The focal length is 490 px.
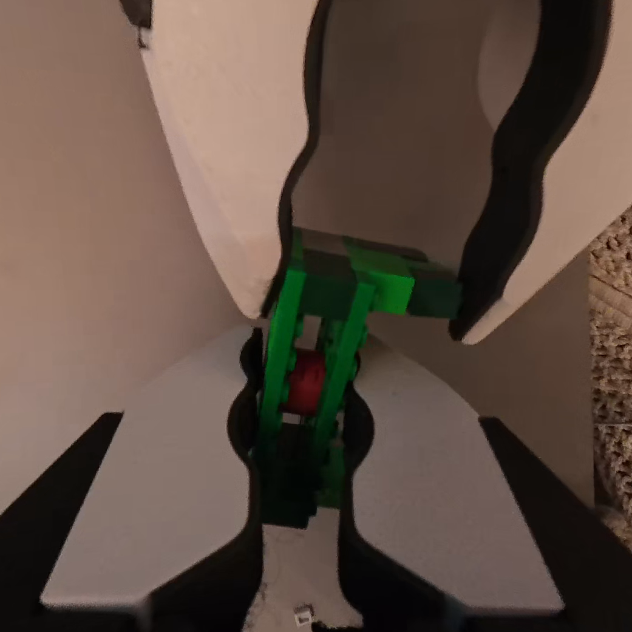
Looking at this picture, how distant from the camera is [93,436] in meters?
0.085

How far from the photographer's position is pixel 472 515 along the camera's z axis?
73 millimetres

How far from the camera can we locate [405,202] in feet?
0.595

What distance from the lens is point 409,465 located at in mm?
82

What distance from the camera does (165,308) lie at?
0.559 ft

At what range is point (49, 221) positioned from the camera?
0.156 metres

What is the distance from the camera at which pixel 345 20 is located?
0.162 metres

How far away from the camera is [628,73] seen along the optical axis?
7.3cm

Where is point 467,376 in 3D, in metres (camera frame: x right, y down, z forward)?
(0.063, 0.028, 0.206)

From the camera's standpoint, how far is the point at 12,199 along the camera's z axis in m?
0.152
